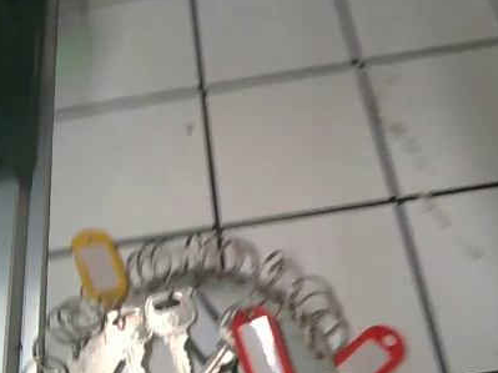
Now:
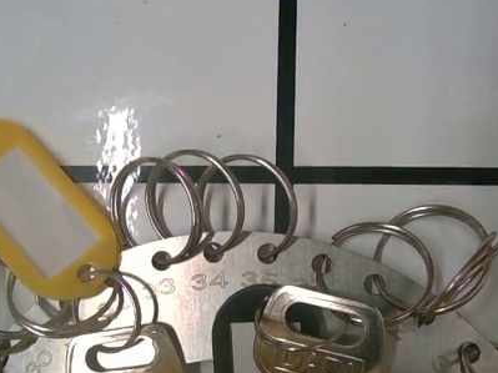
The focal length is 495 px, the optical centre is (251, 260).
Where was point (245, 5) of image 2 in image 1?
[195, 173]
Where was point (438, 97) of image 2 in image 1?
[271, 193]
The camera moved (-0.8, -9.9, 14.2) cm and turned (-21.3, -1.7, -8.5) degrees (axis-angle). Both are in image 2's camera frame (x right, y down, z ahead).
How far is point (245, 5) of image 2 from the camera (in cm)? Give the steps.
Match in image 1: (195, 173)
Lens distortion: small
With the camera's turn undone = (195, 173) rotated by (21.3, 1.7, 8.5) degrees = (233, -47)
Disparity in y = -47 − 5 = -52 px
Pixels from centre = -47 − 260 = -307 px
Depth = (focal length × move down − pixels from centre × move ahead) / disparity = (495 × (-9.9) − (-307) × 14.2) / (-52) = (-4900.5 − (-4359.4)) / (-52) = -541.1 / (-52) = 10.4 cm
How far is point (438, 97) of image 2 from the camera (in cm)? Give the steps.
Match in image 1: (271, 193)
Lens distortion: small
With the camera's turn undone = (271, 193) rotated by (21.3, 1.7, 8.5) degrees = (315, -8)
Disparity in x = 315 − 438 = -123 px
Pixels from centre = 315 − 251 = 64 px
Depth = (focal length × move right − pixels from centre × move ahead) / disparity = (495 × (-0.8) − 64 × 14.2) / (-123) = (-396 − 908.8) / (-123) = -1304.8 / (-123) = 10.6 cm
